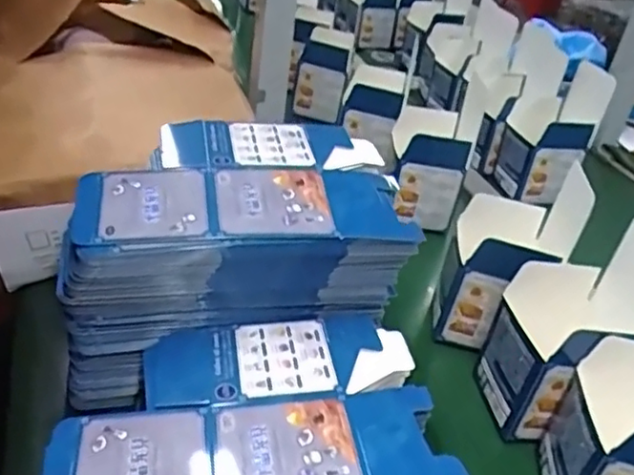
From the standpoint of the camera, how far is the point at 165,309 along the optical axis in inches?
18.10

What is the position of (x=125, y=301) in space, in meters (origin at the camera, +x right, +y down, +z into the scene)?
(-0.135, 0.045, 0.445)

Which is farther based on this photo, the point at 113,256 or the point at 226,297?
the point at 226,297

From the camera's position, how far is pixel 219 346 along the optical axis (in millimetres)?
460

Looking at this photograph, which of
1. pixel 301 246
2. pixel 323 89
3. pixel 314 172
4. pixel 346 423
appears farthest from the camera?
pixel 323 89

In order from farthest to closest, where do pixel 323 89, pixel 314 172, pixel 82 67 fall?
pixel 323 89, pixel 82 67, pixel 314 172

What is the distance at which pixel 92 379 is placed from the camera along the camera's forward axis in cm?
46.9

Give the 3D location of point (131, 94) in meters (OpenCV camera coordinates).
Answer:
(-0.208, -0.160, 0.707)

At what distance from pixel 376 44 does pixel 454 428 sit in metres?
0.846

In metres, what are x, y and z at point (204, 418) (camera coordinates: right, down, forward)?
(-0.072, 0.115, 0.404)

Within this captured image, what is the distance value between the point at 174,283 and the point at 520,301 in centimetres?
29.1

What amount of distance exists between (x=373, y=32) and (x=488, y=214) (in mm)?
738

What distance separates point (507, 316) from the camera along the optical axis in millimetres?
523

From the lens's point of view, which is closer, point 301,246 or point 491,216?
point 301,246

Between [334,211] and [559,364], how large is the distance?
0.204m

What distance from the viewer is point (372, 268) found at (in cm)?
48.1

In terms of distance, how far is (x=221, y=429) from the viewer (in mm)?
395

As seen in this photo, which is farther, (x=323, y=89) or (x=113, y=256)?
(x=323, y=89)

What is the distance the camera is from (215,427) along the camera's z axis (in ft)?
1.305

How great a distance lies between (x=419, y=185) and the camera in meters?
0.724

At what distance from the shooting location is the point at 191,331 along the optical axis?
47.2 centimetres

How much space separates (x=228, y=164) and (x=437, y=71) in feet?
2.106

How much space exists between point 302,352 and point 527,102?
1.950 ft
